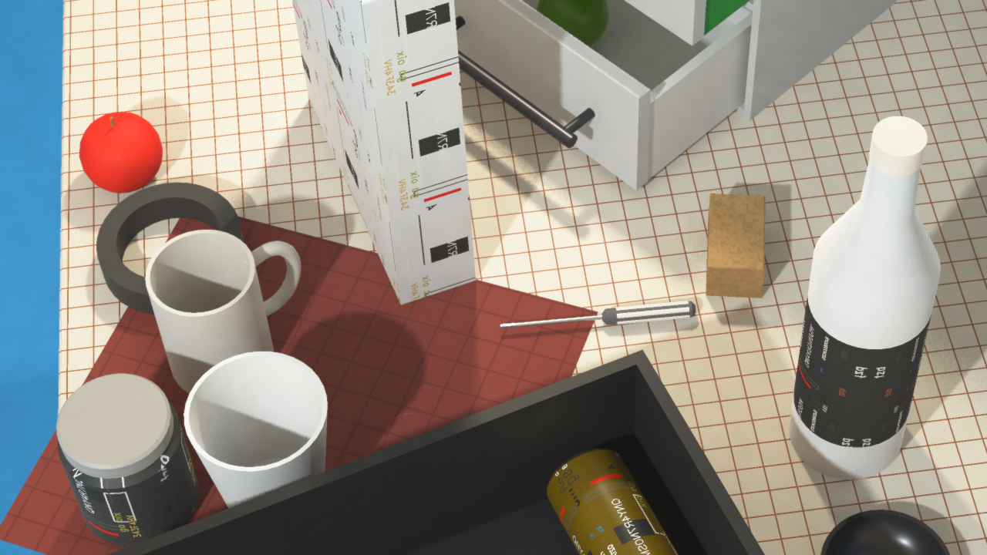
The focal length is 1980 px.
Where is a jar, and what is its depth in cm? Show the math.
Location: (126, 459)
Opposite edges: (68, 479), (183, 435)
Span in the image = √((183 − 68)² + (479 − 435)²) = 123 px
Real span ≈ 7.6 cm
Depth = focal length × real span ÷ span in the image = 1980 × 7.6 ÷ 123 = 122.3 cm
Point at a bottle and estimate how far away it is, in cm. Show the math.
Location: (867, 317)
Opposite edges: (808, 288), (932, 306)
Span in the image = √((932 − 808)² + (306 − 288)²) = 125 px
Real span ≈ 7.4 cm
Depth = focal length × real span ÷ span in the image = 1980 × 7.4 ÷ 125 = 117.2 cm
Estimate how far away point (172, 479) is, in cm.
126.8
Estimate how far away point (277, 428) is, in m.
1.319
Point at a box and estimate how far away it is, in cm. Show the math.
Location: (736, 246)
Opposite edges: (734, 296), (737, 195)
Span in the image = √((737 − 734)² + (296 − 195)²) = 101 px
Real span ≈ 7.4 cm
Depth = focal length × real span ÷ span in the image = 1980 × 7.4 ÷ 101 = 145.1 cm
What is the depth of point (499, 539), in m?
1.297
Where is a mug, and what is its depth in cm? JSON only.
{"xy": [210, 285], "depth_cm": 138.7}
